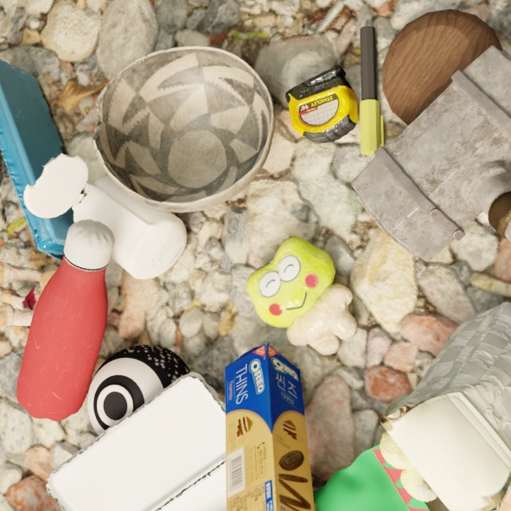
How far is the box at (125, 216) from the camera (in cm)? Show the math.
Opposite edges: (40, 175), (177, 260)
Physical size parallel to the image plane ≈ 16.1 cm
Size in pixels = √((177 - 40)² + (260 - 175)²) = 161 px
Focal length ≈ 790 px
Distance from the camera = focal length × physical size / size in pixels = 790 × 16.1 / 161 = 79.0 cm
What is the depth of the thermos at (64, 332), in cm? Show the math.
Opposite edges: (92, 221), (45, 419)
Physical size parallel to the image plane ≈ 20.6 cm
Size in pixels = √((92 - 45)² + (419 - 221)²) = 204 px
Distance from the camera = focal length × physical size / size in pixels = 790 × 20.6 / 204 = 79.8 cm
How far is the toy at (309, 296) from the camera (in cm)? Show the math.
Opposite edges: (273, 257), (353, 336)
Physical size parallel to the image plane ≈ 11.0 cm
Size in pixels = √((353 - 273)² + (336 - 257)²) = 112 px
Distance from the camera = focal length × physical size / size in pixels = 790 × 11.0 / 112 = 77.6 cm
